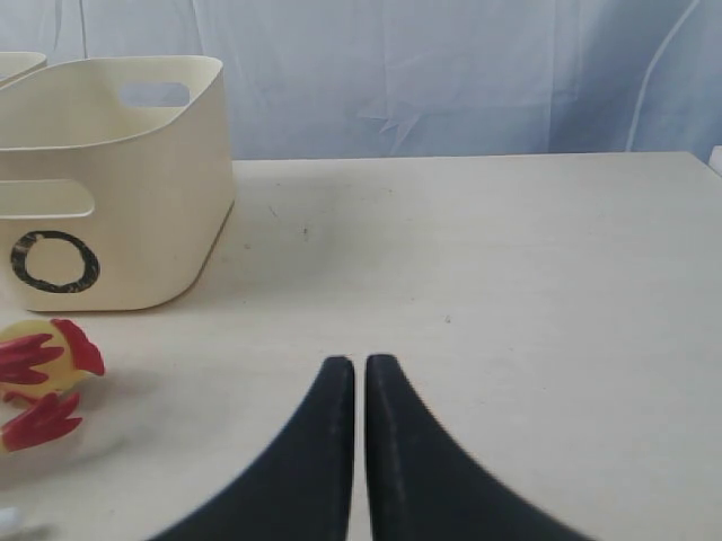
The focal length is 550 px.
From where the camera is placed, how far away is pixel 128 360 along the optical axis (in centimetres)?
39.3

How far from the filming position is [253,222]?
0.553 meters

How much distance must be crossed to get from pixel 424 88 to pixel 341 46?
0.120m

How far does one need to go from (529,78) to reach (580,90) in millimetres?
66

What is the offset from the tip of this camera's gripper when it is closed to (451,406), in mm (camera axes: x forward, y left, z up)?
(226, -58, -67)

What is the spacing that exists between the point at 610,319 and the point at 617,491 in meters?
0.145

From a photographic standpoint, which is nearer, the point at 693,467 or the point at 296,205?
the point at 693,467

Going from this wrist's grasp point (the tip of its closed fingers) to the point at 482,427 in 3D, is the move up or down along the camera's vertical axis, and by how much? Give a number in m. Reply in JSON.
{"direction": "down", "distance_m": 0.076}

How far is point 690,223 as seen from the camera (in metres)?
0.518

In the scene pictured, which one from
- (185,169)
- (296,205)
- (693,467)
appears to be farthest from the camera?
(296,205)

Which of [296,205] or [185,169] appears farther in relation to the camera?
[296,205]

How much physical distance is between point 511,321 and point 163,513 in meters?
0.259

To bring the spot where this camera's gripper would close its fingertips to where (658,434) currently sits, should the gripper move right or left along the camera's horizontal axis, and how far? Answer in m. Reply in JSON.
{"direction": "right", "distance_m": 0.173}

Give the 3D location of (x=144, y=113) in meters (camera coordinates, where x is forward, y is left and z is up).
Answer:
(0.596, 0.228, 0.143)

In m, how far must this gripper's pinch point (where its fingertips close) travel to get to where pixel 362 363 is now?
0.265

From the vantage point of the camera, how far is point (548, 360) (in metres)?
0.377

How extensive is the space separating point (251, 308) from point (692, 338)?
1.049ft

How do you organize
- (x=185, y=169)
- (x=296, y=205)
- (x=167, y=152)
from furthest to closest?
1. (x=296, y=205)
2. (x=185, y=169)
3. (x=167, y=152)

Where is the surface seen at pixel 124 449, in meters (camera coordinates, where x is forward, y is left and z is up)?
(0.329, 0.137, -0.119)

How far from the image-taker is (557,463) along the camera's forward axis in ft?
1.017

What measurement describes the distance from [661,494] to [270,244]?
35.4cm

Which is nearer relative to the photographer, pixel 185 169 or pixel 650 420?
pixel 650 420

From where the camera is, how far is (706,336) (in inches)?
15.36

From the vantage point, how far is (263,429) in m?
0.337

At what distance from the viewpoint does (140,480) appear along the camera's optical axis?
1.022ft

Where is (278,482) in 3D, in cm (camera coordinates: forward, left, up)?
(7.2, 1.0, -3.0)

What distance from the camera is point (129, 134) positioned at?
60.8 cm
